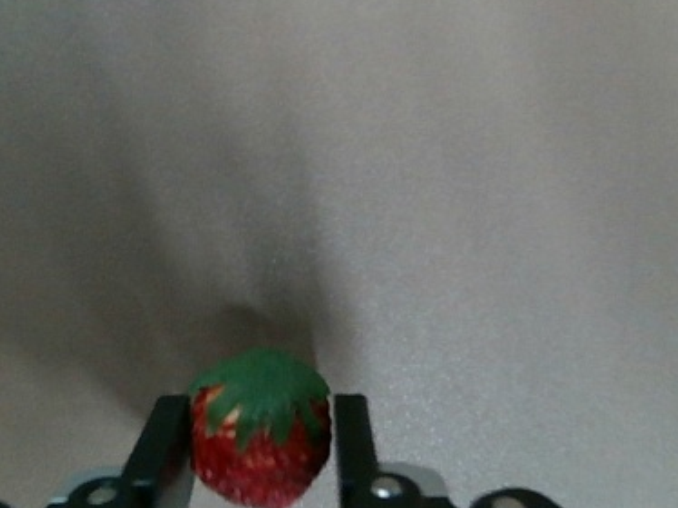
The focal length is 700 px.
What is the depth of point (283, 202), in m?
0.173
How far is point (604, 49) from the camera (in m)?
0.186
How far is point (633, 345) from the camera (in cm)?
18.3
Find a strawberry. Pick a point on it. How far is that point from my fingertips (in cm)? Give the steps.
Where the fingertips would meet: at (262, 436), depth ≈ 16.4 cm
Strawberry: at (261, 430), depth ≈ 13.8 cm
Ahead = object depth - fingertip depth = 13.8 - 16.4 = -2.6 cm
Right of the fingertips ≈ 0.2 cm
Down from the fingertips ≈ -1.0 cm
Distance = √(ahead² + right² + down²) = √((-2.6)² + 0.2² + (-1.0)²) = 2.8 cm
